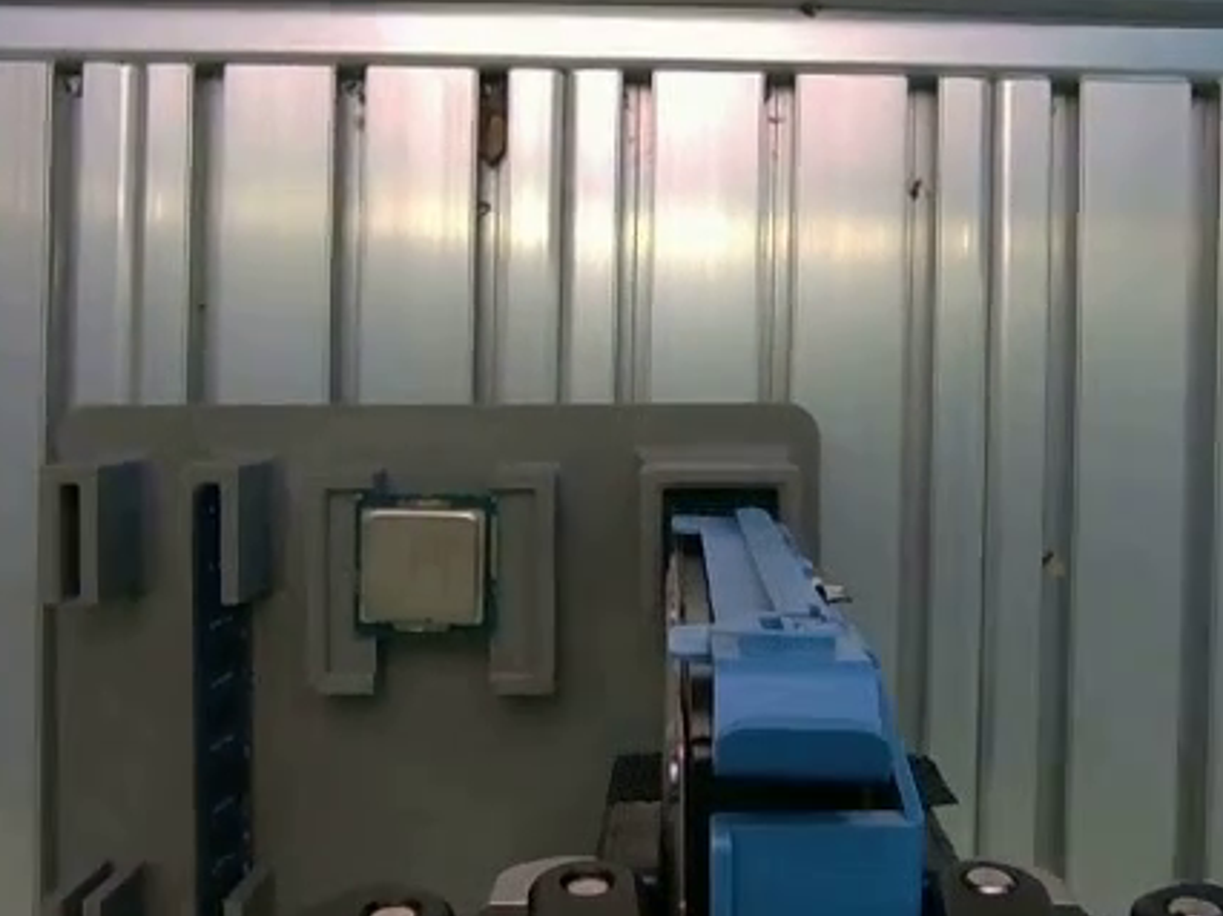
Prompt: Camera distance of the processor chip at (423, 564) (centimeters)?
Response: Around 29.5 centimeters.

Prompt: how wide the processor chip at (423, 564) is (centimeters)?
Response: 3.3 centimeters

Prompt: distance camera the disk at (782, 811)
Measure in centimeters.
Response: It's 11.5 centimeters away.

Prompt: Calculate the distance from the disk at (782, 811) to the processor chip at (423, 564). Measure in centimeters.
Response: The distance is about 19.7 centimeters.

